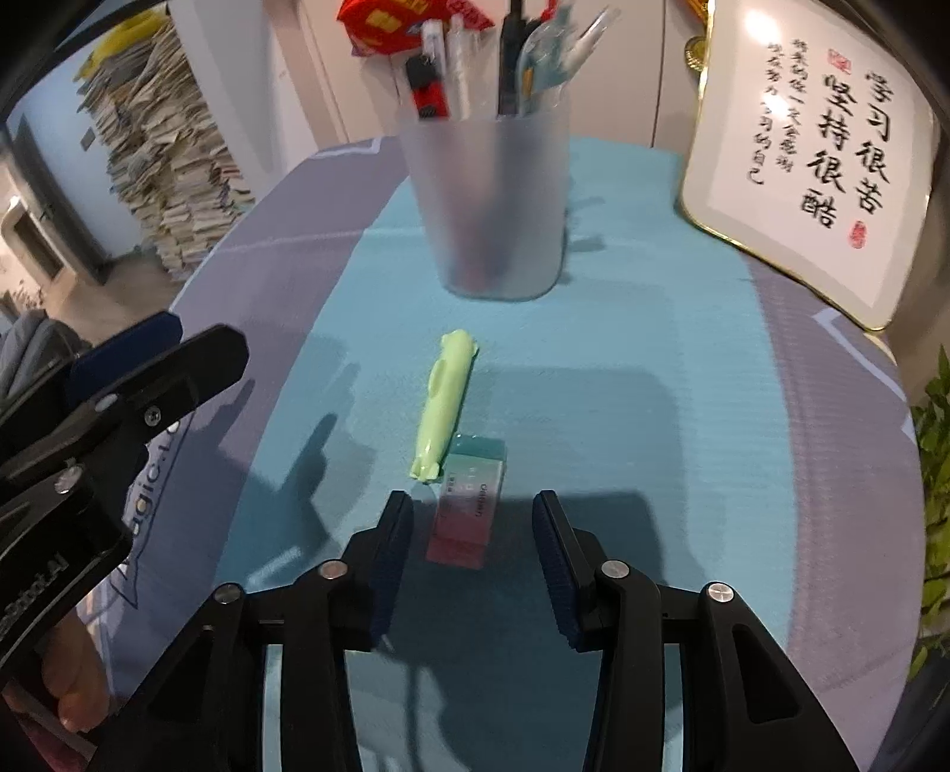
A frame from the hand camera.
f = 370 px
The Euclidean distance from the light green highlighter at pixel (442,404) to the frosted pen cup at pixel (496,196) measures 8.4 cm.
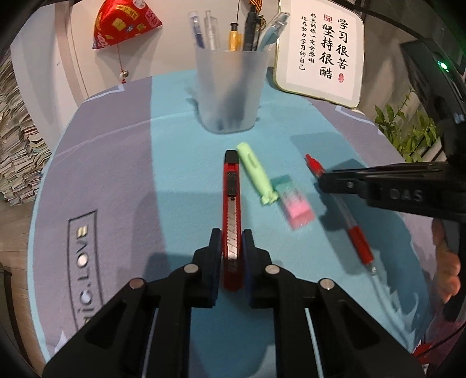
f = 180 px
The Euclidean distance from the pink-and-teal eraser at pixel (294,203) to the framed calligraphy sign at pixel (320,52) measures 30.0 cm.
